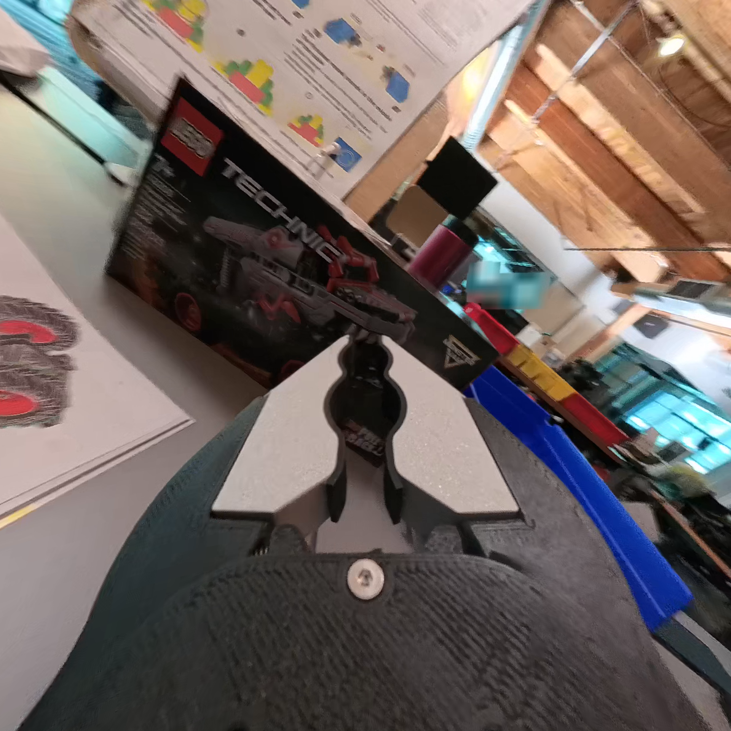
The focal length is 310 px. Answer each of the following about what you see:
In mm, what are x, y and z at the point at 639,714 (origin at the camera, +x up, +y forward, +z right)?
(-43, 38, 34)

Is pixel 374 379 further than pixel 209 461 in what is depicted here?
Yes

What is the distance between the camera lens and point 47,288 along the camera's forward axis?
0.178 metres

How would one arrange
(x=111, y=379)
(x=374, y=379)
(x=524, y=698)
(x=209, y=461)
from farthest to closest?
1. (x=374, y=379)
2. (x=111, y=379)
3. (x=209, y=461)
4. (x=524, y=698)

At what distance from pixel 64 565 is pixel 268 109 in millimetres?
378

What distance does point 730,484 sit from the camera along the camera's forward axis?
4891 millimetres

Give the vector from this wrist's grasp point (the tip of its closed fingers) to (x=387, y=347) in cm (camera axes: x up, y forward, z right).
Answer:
(-0.7, -3.2, 0.9)

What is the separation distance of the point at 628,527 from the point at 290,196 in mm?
404

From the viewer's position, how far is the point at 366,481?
0.808 ft

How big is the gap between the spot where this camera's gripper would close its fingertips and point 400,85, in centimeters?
32.7

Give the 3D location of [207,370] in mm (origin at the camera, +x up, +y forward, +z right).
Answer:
(-4, 223, -115)

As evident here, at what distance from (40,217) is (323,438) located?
0.298 m

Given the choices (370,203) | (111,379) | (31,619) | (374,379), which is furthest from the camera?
(370,203)

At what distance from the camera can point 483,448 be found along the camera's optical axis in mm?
78

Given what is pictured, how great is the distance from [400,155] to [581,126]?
5761 mm

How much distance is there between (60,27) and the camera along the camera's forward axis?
12.612ft

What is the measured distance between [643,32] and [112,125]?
4.459m

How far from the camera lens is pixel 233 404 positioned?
214 millimetres

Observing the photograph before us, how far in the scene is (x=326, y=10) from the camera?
1.026 ft

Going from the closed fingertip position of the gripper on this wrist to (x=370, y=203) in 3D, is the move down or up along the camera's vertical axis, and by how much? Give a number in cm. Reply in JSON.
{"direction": "up", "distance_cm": 15.2}

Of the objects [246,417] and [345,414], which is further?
[345,414]

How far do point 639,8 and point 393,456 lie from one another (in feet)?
14.751

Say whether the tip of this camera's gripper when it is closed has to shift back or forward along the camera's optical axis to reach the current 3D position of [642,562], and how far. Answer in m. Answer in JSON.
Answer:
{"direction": "forward", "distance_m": 0.110}

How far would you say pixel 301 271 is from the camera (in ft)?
0.684

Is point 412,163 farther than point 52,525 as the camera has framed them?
Yes

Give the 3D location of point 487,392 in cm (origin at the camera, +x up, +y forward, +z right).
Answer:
(-4.1, 47.4, 18.9)

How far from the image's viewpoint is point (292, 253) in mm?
205
